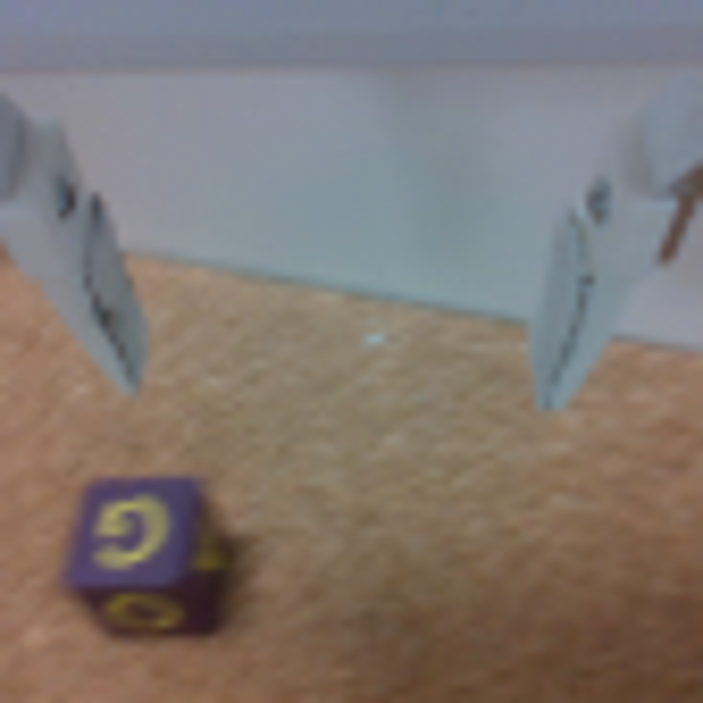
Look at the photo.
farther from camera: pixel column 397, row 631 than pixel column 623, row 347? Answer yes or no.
No
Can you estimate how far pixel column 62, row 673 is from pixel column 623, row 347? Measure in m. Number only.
0.209
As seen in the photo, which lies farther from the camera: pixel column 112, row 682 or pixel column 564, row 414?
pixel column 564, row 414
